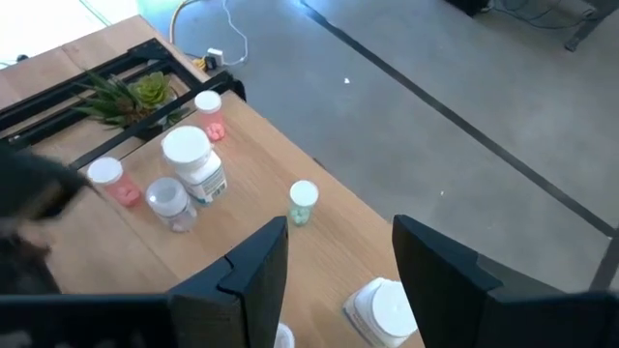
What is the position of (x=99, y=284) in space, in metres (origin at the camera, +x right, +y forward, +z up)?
(-0.212, 0.303, -0.108)

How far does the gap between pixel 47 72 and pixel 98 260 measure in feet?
1.50

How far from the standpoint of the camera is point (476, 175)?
1.63 metres

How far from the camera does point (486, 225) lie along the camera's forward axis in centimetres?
149.7

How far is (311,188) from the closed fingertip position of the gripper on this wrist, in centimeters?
18.8

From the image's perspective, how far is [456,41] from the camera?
216.6cm

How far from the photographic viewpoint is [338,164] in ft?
5.09

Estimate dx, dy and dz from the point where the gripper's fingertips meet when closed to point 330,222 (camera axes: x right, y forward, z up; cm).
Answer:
(0.6, 24.2, -3.6)

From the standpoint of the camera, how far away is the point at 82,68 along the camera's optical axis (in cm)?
57.8

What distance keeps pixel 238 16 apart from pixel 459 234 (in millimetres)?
1815

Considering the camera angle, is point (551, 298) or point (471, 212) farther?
point (471, 212)

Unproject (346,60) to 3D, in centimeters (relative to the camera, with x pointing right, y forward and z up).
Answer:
(19.3, 193.3, 70.2)

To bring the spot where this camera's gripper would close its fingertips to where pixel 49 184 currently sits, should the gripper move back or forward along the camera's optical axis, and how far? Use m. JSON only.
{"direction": "forward", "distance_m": 0.062}

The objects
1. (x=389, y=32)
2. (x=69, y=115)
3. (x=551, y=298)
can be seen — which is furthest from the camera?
(x=389, y=32)

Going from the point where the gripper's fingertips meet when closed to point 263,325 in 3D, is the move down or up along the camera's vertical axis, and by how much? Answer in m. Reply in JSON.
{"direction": "down", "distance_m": 0.017}

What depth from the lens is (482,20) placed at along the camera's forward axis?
231.9cm

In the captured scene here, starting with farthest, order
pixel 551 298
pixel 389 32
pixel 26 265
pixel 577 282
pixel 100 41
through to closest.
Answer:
pixel 389 32 → pixel 577 282 → pixel 100 41 → pixel 26 265 → pixel 551 298

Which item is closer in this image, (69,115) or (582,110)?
(69,115)

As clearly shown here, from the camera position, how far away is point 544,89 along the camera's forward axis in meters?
2.05

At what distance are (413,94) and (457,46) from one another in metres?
0.62

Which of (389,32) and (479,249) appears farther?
(389,32)

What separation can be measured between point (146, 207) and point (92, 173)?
0.07 meters

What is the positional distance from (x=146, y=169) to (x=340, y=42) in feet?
6.20

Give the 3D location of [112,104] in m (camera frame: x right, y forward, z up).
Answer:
(-0.288, 0.440, 0.098)

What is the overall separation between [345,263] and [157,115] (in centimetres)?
28.0

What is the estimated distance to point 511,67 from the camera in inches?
83.00

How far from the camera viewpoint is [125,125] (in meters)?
0.45
